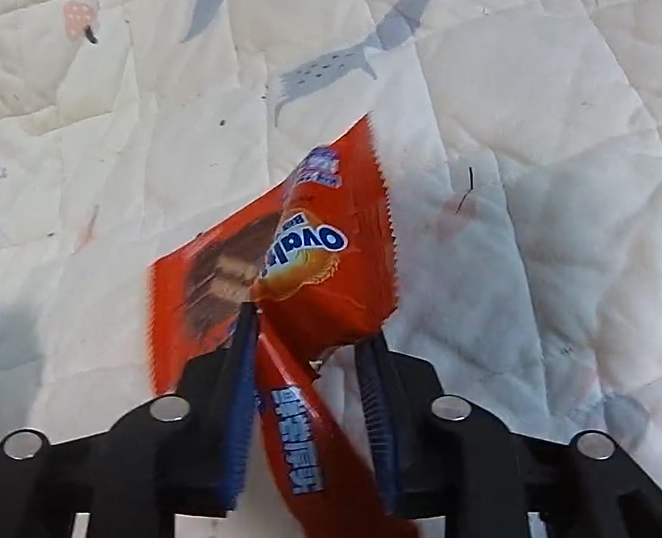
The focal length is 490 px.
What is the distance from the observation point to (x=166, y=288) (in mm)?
183

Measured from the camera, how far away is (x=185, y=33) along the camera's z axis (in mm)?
243

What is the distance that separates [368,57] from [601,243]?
0.408 feet

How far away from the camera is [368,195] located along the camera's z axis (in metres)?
0.133

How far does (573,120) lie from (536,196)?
0.032 meters

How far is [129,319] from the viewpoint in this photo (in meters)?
0.199

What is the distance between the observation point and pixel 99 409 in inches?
7.21

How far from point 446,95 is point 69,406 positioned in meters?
0.208

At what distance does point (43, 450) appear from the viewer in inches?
2.67

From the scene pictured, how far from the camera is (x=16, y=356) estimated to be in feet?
0.741

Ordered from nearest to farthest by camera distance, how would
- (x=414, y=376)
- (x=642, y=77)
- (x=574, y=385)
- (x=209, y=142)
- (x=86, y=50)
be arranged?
(x=414, y=376) < (x=574, y=385) < (x=642, y=77) < (x=209, y=142) < (x=86, y=50)

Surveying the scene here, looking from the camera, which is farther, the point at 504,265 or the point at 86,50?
the point at 86,50

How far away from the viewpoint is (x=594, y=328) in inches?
4.71

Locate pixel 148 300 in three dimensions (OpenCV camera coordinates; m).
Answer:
(-0.078, 0.015, 0.199)

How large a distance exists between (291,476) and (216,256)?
0.087 meters

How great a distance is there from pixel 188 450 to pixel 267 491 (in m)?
0.074

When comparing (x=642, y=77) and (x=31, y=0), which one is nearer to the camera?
(x=642, y=77)

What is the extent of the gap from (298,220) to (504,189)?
0.234 feet

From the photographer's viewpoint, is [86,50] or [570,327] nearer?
[570,327]

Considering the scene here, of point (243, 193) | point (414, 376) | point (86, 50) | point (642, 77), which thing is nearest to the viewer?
point (414, 376)

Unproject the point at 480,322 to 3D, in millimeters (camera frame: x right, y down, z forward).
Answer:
(43, 16, 136)

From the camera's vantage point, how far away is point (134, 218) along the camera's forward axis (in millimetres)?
228

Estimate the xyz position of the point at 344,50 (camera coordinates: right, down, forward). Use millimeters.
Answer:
(7, -96, 200)
